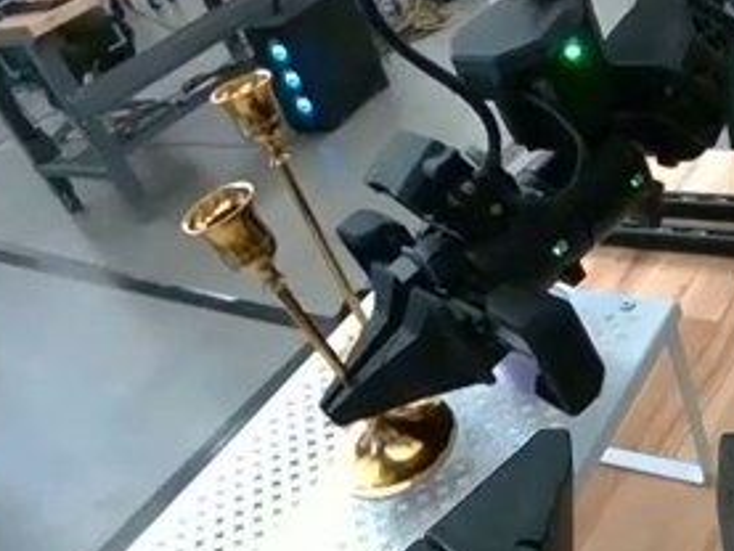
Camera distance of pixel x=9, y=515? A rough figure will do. 253 cm
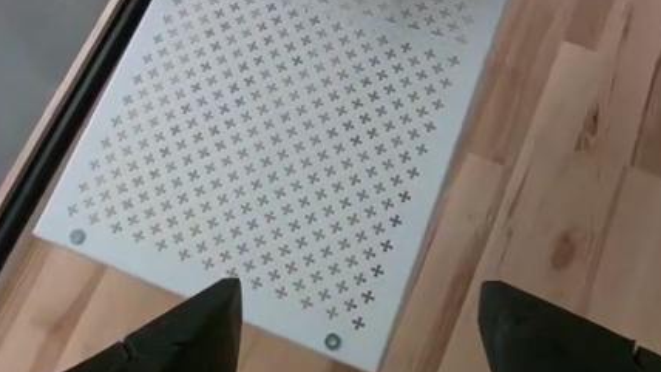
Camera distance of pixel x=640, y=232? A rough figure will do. 45 cm
